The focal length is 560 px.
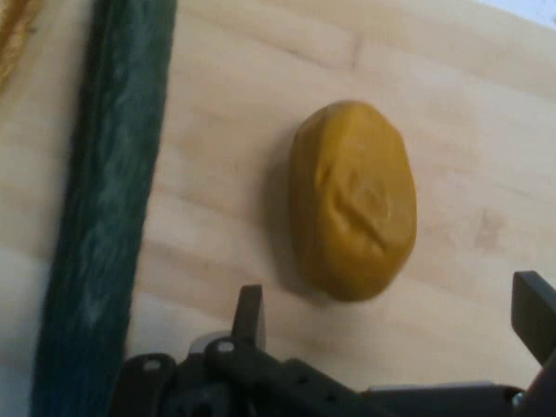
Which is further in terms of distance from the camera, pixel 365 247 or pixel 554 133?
pixel 554 133

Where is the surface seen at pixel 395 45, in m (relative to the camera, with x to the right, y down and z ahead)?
(0.069, -0.097, 0.334)

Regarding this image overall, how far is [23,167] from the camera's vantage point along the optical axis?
292mm

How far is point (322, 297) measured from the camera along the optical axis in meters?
0.299

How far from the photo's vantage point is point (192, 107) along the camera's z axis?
31.1 cm

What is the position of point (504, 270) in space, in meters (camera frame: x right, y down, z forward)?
(0.126, 0.034, 0.315)

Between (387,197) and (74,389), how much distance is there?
0.520 ft

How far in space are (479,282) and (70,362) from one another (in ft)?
0.695

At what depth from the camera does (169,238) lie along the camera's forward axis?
29.5 centimetres

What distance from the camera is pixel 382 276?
255 mm

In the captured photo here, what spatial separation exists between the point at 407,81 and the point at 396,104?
16mm

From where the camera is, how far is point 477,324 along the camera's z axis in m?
0.307

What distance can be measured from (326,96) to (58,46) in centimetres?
14.9

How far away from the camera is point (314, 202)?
0.255 m

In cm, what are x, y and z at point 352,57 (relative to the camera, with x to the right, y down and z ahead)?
(4.3, -8.8, 32.9)

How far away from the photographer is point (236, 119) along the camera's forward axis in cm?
31.3

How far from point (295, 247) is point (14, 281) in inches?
5.45

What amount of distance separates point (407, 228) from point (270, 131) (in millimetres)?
100

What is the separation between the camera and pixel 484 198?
0.322 metres
